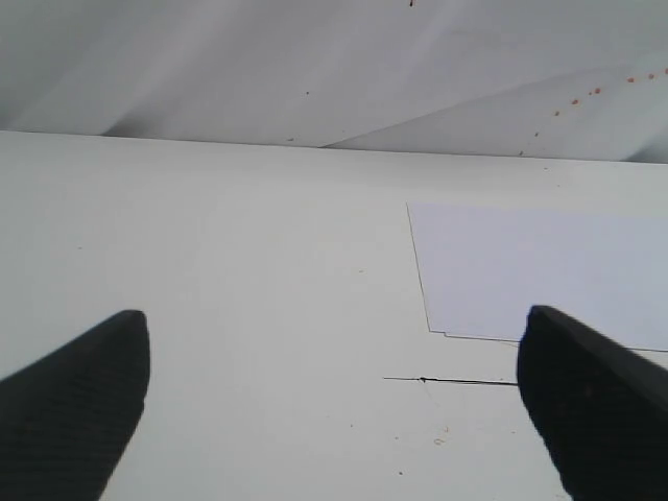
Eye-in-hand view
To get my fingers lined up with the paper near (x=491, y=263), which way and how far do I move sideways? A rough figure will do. That's 15cm to the right.
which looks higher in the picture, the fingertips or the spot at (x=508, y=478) In the picture, the fingertips appear higher than the spot at (x=508, y=478).
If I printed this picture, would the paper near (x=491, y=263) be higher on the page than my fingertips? Yes.
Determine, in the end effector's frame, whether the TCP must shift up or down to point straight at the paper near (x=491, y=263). Move down.
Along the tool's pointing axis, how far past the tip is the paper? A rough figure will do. 35cm forward.
